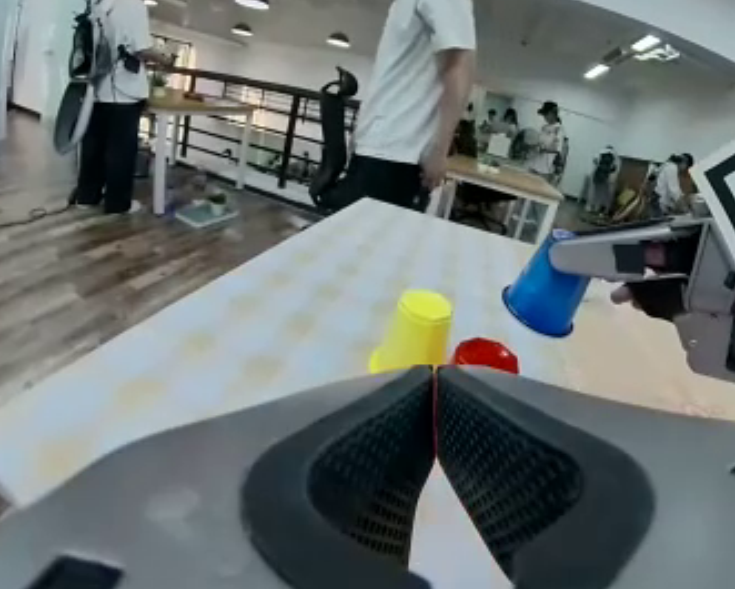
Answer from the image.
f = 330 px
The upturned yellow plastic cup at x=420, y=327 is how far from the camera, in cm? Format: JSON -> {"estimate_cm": 27.2}
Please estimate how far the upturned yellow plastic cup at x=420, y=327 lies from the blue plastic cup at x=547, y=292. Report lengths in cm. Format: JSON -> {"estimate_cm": 10.7}
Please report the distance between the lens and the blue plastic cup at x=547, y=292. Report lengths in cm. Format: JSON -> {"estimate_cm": 25.0}
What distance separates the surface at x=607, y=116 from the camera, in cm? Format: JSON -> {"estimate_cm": 365.5}
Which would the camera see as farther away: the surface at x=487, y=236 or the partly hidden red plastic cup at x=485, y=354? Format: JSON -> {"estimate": "surface at x=487, y=236"}
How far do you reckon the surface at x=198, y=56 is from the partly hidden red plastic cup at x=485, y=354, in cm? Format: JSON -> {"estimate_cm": 694.4}
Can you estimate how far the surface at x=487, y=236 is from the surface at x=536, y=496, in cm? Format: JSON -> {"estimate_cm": 71.5}
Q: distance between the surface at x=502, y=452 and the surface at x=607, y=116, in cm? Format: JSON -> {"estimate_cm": 558.6}
